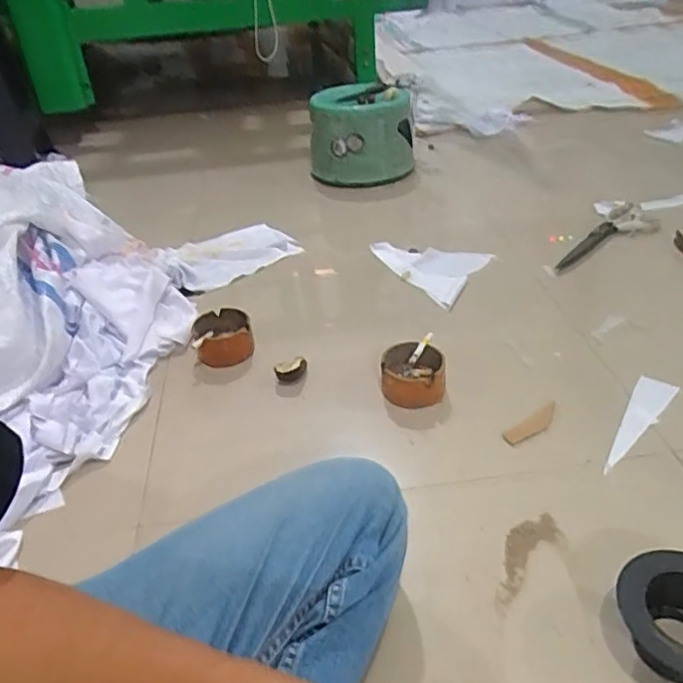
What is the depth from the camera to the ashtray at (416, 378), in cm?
80.4
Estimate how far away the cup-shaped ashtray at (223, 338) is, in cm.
90.2
